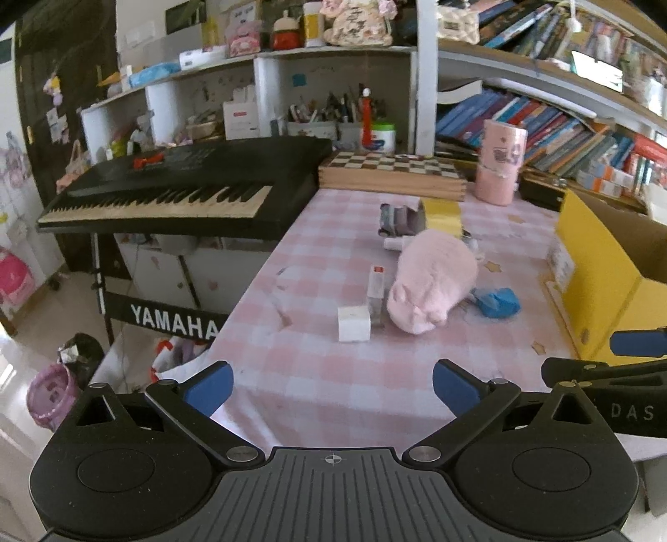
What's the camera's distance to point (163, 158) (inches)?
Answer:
28.5 inches
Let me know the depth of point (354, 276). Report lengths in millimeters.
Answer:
368 millimeters
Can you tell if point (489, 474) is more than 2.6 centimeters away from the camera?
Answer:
yep
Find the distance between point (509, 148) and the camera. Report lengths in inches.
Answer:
18.7 inches
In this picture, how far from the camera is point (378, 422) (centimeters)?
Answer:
23.2 centimeters
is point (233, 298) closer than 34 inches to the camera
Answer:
nope
